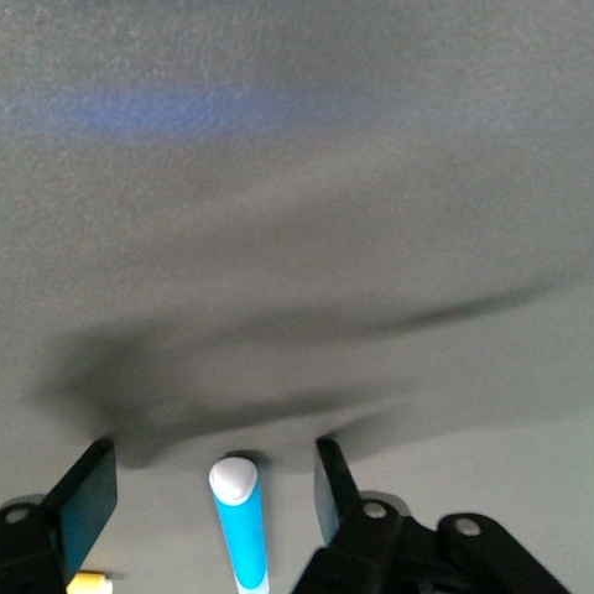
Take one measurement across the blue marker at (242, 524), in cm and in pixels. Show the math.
Actual size ≈ 1.5 cm
Edges: (222, 530), (262, 520)
Size in pixels = √((262 - 222)² + (530 - 520)²) = 41 px
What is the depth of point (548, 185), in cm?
8.5
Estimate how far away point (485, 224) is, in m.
0.091
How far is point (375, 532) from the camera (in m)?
0.103
